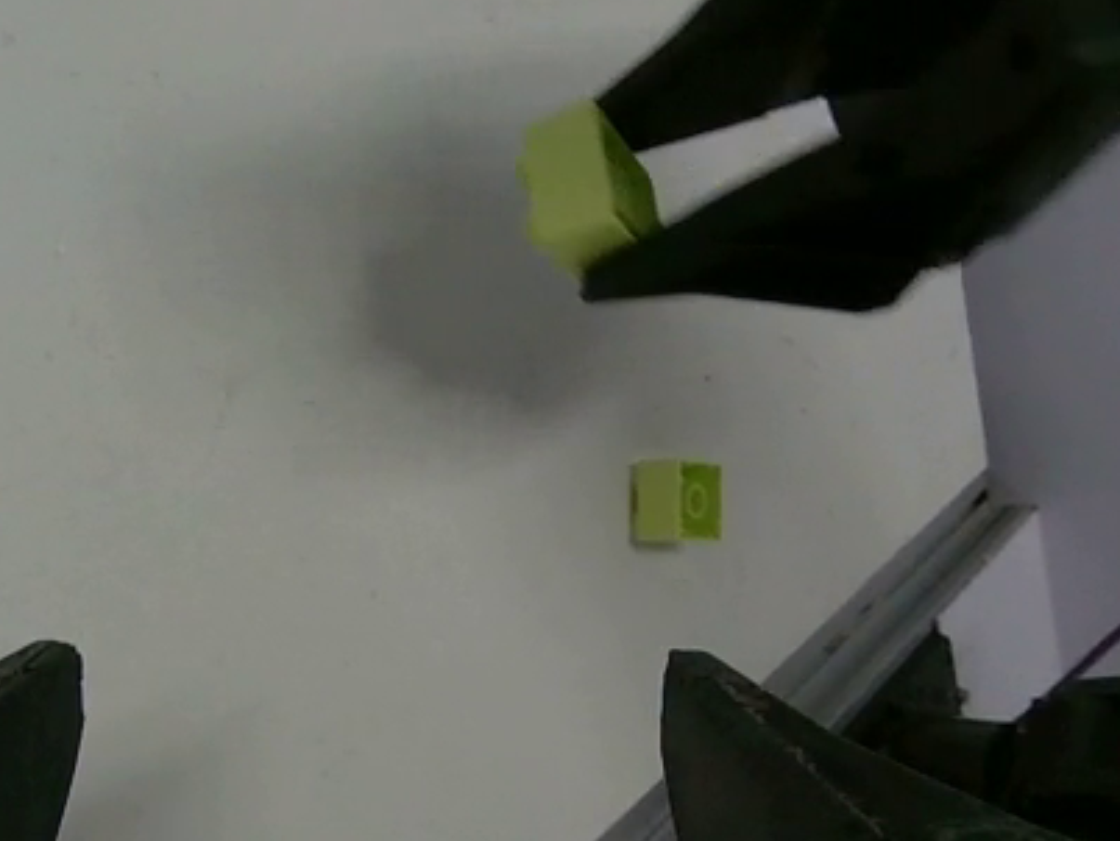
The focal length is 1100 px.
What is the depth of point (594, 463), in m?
0.418
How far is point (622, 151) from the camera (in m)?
0.270
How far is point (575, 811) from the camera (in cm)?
41.2
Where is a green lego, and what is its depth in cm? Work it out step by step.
Position in the image: (589, 193)
Edges: (542, 121), (613, 250)
Size in the image = √((613 - 542)² + (250 - 121)²) = 147 px
Physical size ≈ 3.6 cm
Depth = focal length × physical size / size in the image = 1100 × 3.6 / 147 = 26.9 cm
